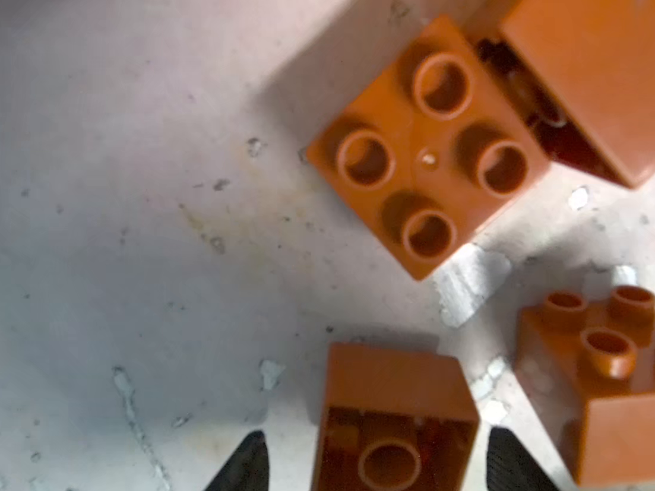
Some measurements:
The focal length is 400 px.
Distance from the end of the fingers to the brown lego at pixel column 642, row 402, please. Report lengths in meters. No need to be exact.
Approximately 0.06 metres.

